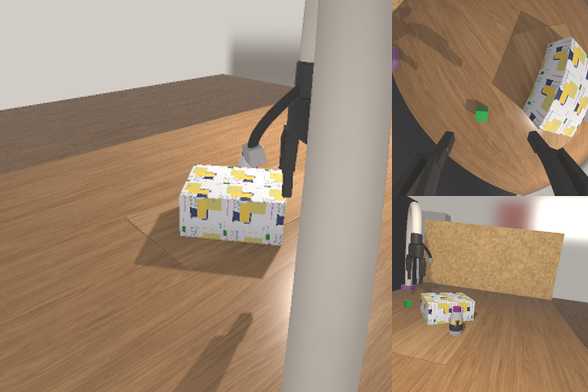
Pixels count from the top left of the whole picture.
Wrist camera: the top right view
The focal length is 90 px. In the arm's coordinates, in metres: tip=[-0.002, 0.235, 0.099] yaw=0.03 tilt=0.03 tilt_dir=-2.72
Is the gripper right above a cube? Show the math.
Cube: pixel (481, 113)
Going straight down, the gripper lands at: (490, 103)
Offset right in the image ≈ -0.019 m
Offset up in the image ≈ -0.015 m
Image right, in the arm's axes = (cos(yaw), sin(yaw)) = (cos(0.03), sin(0.03)) = (1.000, 0.030)
Image up, in the arm's axes = (-sin(yaw), cos(yaw)) = (-0.030, 1.000)
Move = offset right * image right + offset up * image up = -0.019 * (1.000, 0.030) + (-0.015) * (-0.030, 1.000) = (-0.019, -0.016) m
New position = tip + move = (-0.002, 0.235) + (-0.019, -0.016) = (-0.021, 0.219) m
Distance to move = sqrt((-0.019)^2 + (-0.016)^2) = 0.025 m
Lined up (within 0.02 m)? 0.025 >= 0.02, so no
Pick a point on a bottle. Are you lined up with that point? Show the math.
Bottle: pixel (587, 115)
Going straight down, the gripper lands at: (490, 103)
Offset right in the image ≈ 0.310 m
Offset up in the image ≈ -0.017 m
Image right, in the arm's axes = (cos(yaw), sin(yaw)) = (cos(0.03), sin(0.03)) = (1.000, 0.030)
Image up, in the arm's axes = (-sin(yaw), cos(yaw)) = (-0.030, 1.000)
Move = offset right * image right + offset up * image up = 0.310 * (1.000, 0.030) + (-0.017) * (-0.030, 1.000) = (0.311, -0.008) m
New position = tip + move = (-0.002, 0.235) + (0.311, -0.008) = (0.309, 0.227) m
Distance to move = sqrt(0.311^2 + (-0.008)^2) = 0.311 m
Lined up (within 0.02 m)? 0.311 >= 0.02, so no
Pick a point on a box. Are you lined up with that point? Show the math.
Box: pixel (562, 88)
Going straight down, the gripper lands at: (490, 103)
Offset right in the image ≈ 0.119 m
Offset up in the image ≈ 0.058 m
Image right, in the arm's axes = (cos(yaw), sin(yaw)) = (cos(0.03), sin(0.03)) = (1.000, 0.030)
Image up, in the arm's axes = (-sin(yaw), cos(yaw)) = (-0.030, 1.000)
Move = offset right * image right + offset up * image up = 0.119 * (1.000, 0.030) + 0.058 * (-0.030, 1.000) = (0.117, 0.062) m
New position = tip + move = (-0.002, 0.235) + (0.117, 0.062) = (0.115, 0.297) m
Distance to move = sqrt(0.117^2 + 0.062^2) = 0.132 m
Lined up (within 0.02 m)? 0.132 >= 0.02, so no
